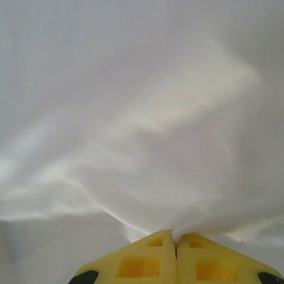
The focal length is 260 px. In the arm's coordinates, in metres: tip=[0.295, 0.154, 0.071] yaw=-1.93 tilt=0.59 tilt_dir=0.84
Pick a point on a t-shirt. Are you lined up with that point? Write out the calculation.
T-shirt: at (162, 127)
Spot straight below the gripper: (233, 189)
Gap right in the picture ≈ -0.047 m
Gap up in the picture ≈ 0.031 m
Picture right, in the arm's axes = (cos(yaw), sin(yaw)) = (cos(-1.93), sin(-1.93)) = (-0.352, -0.936)
Picture up, in the arm's axes = (-sin(yaw), cos(yaw)) = (0.936, -0.352)
Move = gap right · picture right + gap up · picture up = -0.047 · (-0.352, -0.936) + 0.031 · (0.936, -0.352) = (0.046, 0.033) m
Target = tip + move = (0.295, 0.154) + (0.046, 0.033) = (0.341, 0.187) m
Length of the move = √(0.046² + 0.033²) = 0.057 m
Lined up (within 0.02 m)? 0.057 ≥ 0.02, so no
